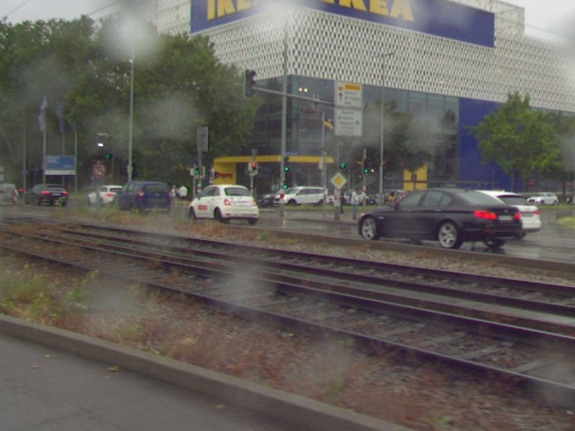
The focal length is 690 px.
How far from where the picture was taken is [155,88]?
229 feet

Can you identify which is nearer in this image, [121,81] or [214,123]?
[214,123]

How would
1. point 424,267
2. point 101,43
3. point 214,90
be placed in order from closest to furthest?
point 424,267 < point 214,90 < point 101,43

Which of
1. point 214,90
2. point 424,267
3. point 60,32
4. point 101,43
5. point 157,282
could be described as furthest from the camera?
point 60,32

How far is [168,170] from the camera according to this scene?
72263 mm

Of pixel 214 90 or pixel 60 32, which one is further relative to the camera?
pixel 60 32

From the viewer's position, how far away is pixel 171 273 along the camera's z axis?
14.1 meters

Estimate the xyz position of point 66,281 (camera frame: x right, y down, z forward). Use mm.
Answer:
(-3688, 1069, 12694)

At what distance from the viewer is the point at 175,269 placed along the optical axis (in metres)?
14.3

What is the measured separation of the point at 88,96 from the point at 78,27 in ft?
28.7

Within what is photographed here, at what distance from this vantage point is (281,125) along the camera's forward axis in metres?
36.8

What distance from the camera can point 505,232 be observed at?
14785 millimetres

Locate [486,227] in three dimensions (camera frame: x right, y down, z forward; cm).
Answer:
(444, 29, 1508)

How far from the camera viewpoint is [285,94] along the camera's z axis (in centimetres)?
3676

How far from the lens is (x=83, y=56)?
264 ft

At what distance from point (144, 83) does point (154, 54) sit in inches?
175

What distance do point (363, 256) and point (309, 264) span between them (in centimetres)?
135

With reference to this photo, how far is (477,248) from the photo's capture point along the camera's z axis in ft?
50.4

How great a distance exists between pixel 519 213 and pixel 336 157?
206 ft

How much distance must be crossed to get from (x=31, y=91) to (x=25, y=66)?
297cm

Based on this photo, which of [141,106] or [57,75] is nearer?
[141,106]

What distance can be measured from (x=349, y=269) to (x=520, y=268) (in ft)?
11.8

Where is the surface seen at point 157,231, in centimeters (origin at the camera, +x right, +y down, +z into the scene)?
(-453, 50, 2595)
